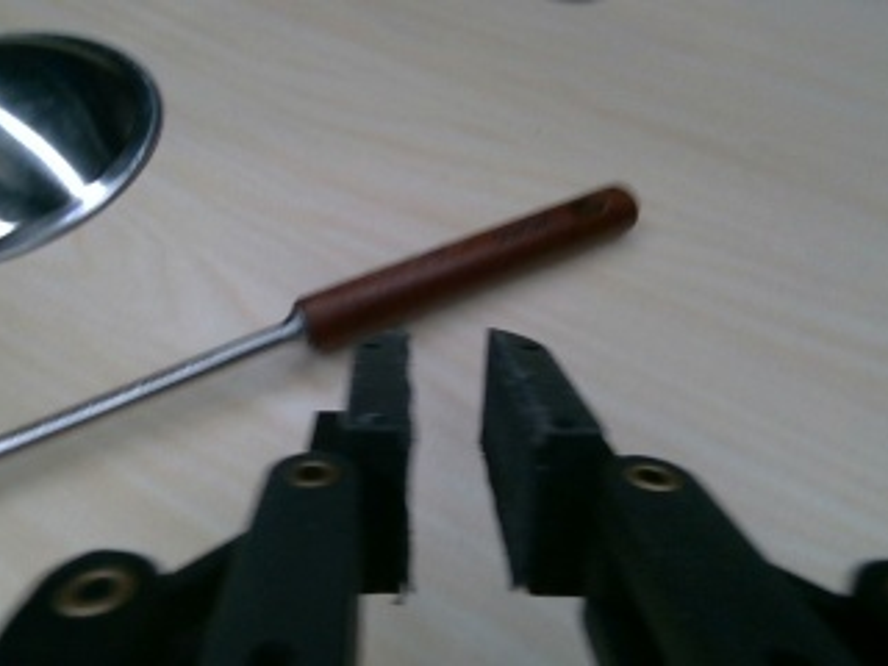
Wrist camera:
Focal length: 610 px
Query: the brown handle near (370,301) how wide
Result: 1.5 cm.
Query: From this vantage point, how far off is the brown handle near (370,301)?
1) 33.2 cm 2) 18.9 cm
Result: 2) 18.9 cm
